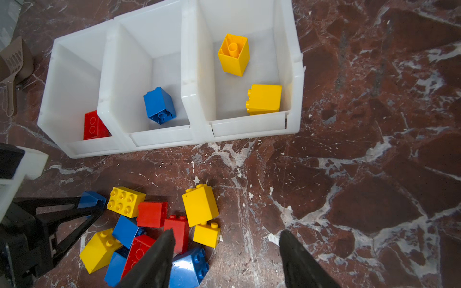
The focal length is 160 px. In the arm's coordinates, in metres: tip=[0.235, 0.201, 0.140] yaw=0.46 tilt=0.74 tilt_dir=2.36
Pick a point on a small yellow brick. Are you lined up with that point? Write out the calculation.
Small yellow brick: pixel (207, 232)
Where the gripper would land if lowered vertically: (251, 207)
Gap right in the picture ≈ -0.056 m
Gap up in the picture ≈ -0.029 m
Picture right, in the arm's axes = (cos(yaw), sin(yaw)) = (cos(0.46), sin(0.46)) = (0.896, 0.444)
Picture up, in the arm's axes = (-sin(yaw), cos(yaw)) = (-0.444, 0.896)
Move = gap right × picture right + gap up × picture up = -0.056 × (0.896, 0.444) + (-0.029) × (-0.444, 0.896) = (-0.037, -0.051) m
Goal = tip + move = (0.235, 0.201) + (-0.037, -0.051) = (0.198, 0.150) m
Length of the move = √((-0.037)² + (-0.051)²) = 0.063 m
Lined up (within 0.02 m)? 0.063 ≥ 0.02, so no
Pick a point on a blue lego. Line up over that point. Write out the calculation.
Blue lego: pixel (160, 111)
Where the gripper would land if lowered vertically: (251, 207)
Gap right in the picture ≈ -0.125 m
Gap up in the picture ≈ 0.129 m
Picture right, in the arm's axes = (cos(yaw), sin(yaw)) = (cos(0.46), sin(0.46)) = (0.896, 0.444)
Picture up, in the arm's axes = (-sin(yaw), cos(yaw)) = (-0.444, 0.896)
Move = gap right × picture right + gap up × picture up = -0.125 × (0.896, 0.444) + 0.129 × (-0.444, 0.896) = (-0.169, 0.060) m
Goal = tip + move = (0.235, 0.201) + (-0.169, 0.060) = (0.066, 0.261) m
Length of the move = √((-0.169)² + 0.060²) = 0.179 m
Lined up before the move (within 0.02 m)? 0.179 ≥ 0.02, so no
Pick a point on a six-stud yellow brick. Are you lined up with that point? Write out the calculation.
Six-stud yellow brick: pixel (96, 253)
Where the gripper would land if lowered vertically: (251, 207)
Gap right in the picture ≈ -0.213 m
Gap up in the picture ≈ -0.060 m
Picture right, in the arm's axes = (cos(yaw), sin(yaw)) = (cos(0.46), sin(0.46)) = (0.896, 0.444)
Picture up, in the arm's axes = (-sin(yaw), cos(yaw)) = (-0.444, 0.896)
Move = gap right × picture right + gap up × picture up = -0.213 × (0.896, 0.444) + (-0.060) × (-0.444, 0.896) = (-0.164, -0.148) m
Goal = tip + move = (0.235, 0.201) + (-0.164, -0.148) = (0.071, 0.053) m
Length of the move = √((-0.164)² + (-0.148)²) = 0.221 m
Lined up (within 0.02 m)? 0.221 ≥ 0.02, so no
